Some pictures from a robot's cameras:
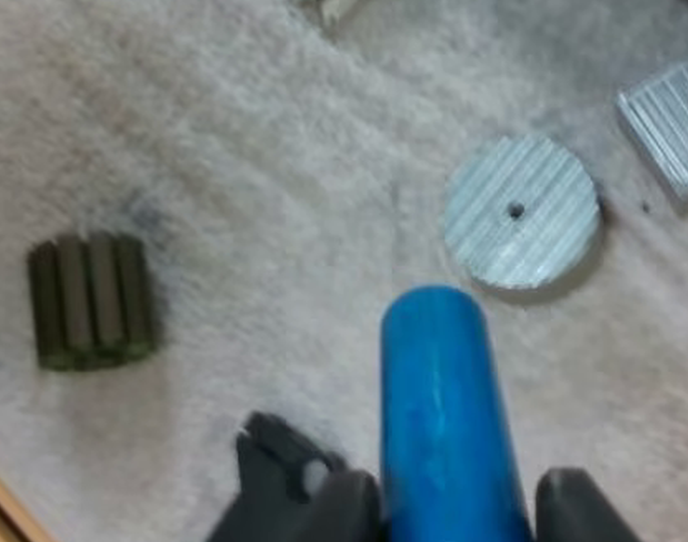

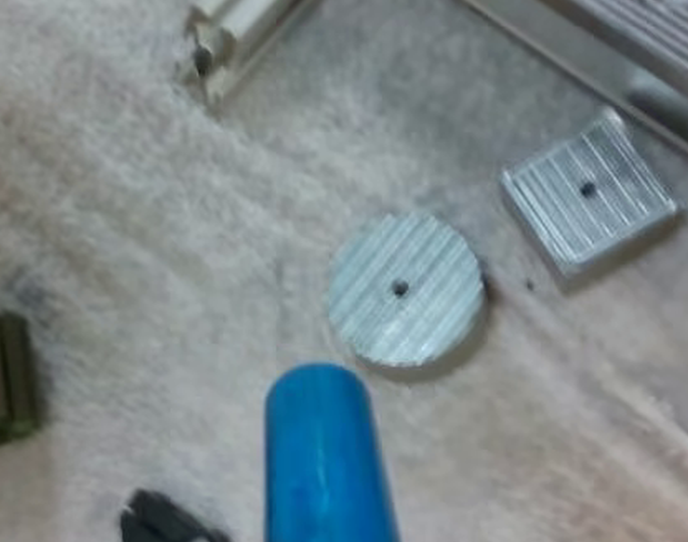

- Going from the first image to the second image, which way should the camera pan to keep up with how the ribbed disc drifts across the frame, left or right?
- Left
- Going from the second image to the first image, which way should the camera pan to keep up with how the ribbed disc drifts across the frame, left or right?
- Right
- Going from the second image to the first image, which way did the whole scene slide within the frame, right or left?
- Right
